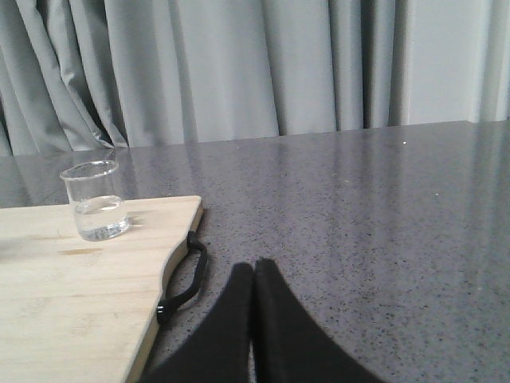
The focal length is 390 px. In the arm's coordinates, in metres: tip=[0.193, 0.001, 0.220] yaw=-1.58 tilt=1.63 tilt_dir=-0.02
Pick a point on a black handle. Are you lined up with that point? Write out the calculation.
Black handle: pixel (187, 274)
Where the gripper would land, going straight down: below the picture
Gap right in the picture ≈ -0.069 m
Gap up in the picture ≈ 0.181 m
Picture right, in the arm's axes = (cos(yaw), sin(yaw)) = (cos(-1.58), sin(-1.58)) = (-0.009, -1.000)
Picture up, in the arm's axes = (-sin(yaw), cos(yaw)) = (1.000, -0.009)
Move = gap right * picture right + gap up * picture up = -0.069 * (-0.009, -1.000) + 0.181 * (1.000, -0.009) = (0.182, 0.067) m
Goal = tip + move = (0.193, 0.001) + (0.182, 0.067) = (0.375, 0.068) m
Distance to move = sqrt(0.182^2 + 0.067^2) = 0.194 m
Lined up (within 0.02 m)? 0.194 >= 0.02, so no
